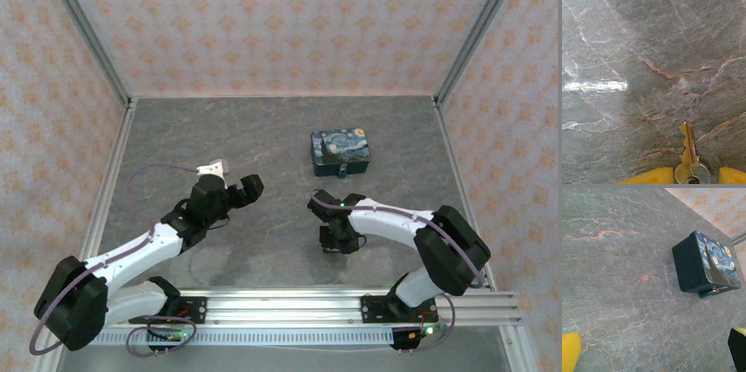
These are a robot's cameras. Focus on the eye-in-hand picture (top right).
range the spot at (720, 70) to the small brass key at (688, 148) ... 3.1 cm.
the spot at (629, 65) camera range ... 7.5 cm.
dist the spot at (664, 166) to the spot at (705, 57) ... 4.6 cm.
